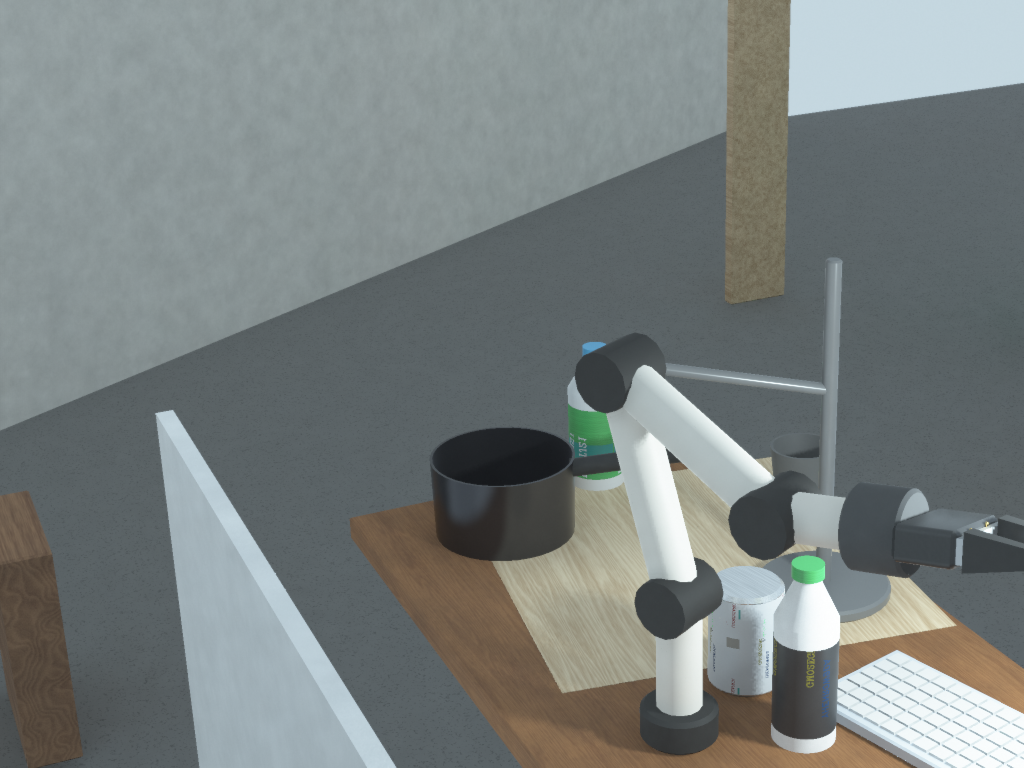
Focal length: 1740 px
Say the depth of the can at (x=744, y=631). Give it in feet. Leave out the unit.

5.5

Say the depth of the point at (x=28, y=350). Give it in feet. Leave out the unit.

14.3

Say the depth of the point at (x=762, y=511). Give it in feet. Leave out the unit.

4.6

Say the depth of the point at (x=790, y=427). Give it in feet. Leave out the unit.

13.7

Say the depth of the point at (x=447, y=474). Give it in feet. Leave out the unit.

6.8

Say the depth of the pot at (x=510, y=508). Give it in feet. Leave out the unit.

6.4

